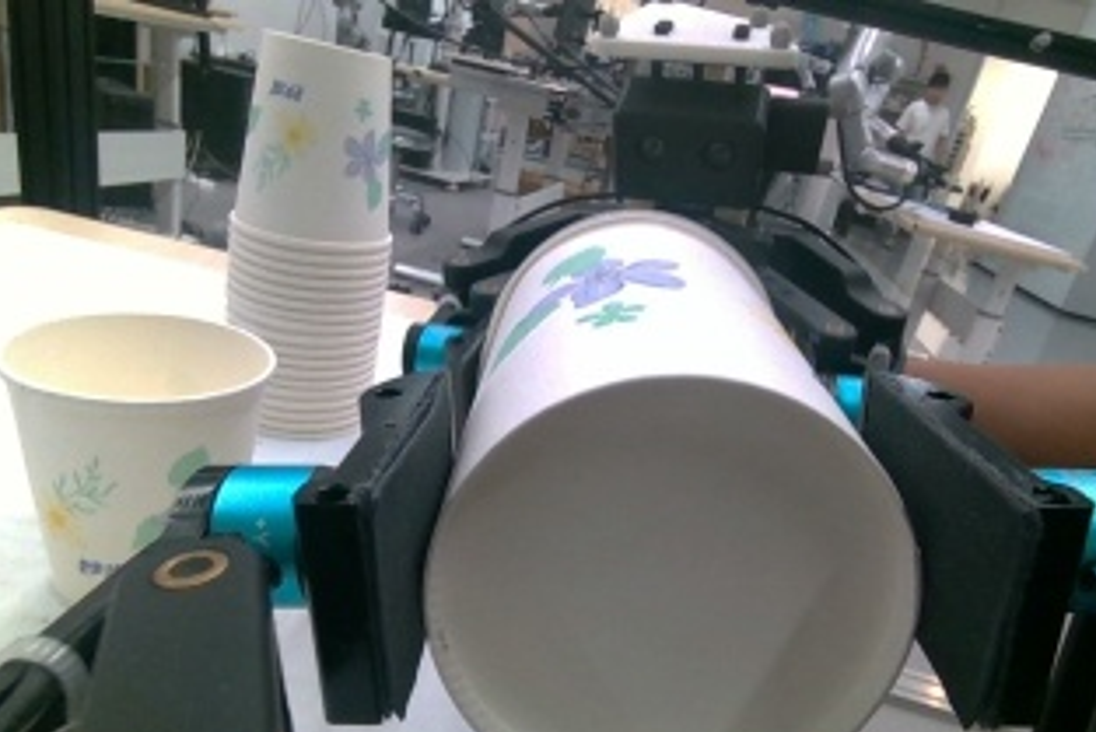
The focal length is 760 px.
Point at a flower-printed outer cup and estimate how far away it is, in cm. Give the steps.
Pixel: (674, 583)
Endpoints: (439, 664), (830, 405)
Apparent size = √((830 − 439)² + (664 − 405)²) = 469 px
Actual size ≈ 4.9 cm
Depth = focal length × actual size / apparent size = 760 × 4.9 / 469 = 7.9 cm
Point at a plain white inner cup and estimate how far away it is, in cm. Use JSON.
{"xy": [120, 358], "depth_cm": 25.1}
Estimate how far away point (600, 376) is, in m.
0.077
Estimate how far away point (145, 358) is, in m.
0.254
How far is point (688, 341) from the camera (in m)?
0.083
